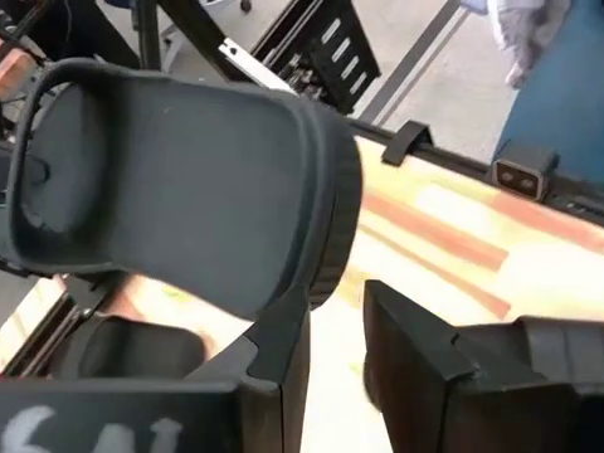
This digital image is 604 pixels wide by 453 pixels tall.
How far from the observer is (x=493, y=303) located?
1.236 feet

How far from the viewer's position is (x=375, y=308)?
3.49 inches

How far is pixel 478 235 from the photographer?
16.27 inches

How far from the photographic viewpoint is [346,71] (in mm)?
813

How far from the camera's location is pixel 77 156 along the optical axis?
0.228 m

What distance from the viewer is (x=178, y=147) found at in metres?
0.186

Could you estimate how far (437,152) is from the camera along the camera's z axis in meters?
0.483

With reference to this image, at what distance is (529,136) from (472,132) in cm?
84.0

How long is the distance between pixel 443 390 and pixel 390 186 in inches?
17.80

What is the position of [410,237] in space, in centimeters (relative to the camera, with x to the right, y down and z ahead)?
(12.0, 1.2, 45.0)

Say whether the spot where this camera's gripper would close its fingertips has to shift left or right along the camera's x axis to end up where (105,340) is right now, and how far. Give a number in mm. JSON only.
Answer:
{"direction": "left", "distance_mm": 291}

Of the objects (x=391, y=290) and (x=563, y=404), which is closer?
(x=563, y=404)

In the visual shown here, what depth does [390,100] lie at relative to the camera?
173.8 centimetres

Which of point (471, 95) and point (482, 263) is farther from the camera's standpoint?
point (471, 95)

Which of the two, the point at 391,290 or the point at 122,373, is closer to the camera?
the point at 391,290

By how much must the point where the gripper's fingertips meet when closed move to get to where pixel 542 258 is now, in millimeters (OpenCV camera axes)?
(213, 10, 264)

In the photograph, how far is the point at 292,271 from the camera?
14.6cm

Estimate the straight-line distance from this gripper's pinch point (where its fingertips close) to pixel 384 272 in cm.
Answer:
34.8

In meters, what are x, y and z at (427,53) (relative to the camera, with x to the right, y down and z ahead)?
(0.548, -0.756, 1.782)

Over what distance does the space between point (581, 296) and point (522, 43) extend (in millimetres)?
563

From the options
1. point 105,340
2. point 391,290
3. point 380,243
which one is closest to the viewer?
point 391,290

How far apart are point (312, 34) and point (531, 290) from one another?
57.4cm

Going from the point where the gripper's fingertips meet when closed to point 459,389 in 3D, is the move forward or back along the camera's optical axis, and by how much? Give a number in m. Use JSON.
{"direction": "back", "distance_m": 0.054}

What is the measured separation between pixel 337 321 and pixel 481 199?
20.1 cm

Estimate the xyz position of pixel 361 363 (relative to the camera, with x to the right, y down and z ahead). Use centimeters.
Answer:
(6.1, 13.9, 41.2)

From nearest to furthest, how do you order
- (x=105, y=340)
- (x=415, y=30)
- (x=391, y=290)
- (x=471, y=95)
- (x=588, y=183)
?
(x=391, y=290) → (x=588, y=183) → (x=105, y=340) → (x=471, y=95) → (x=415, y=30)

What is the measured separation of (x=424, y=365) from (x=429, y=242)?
391 millimetres
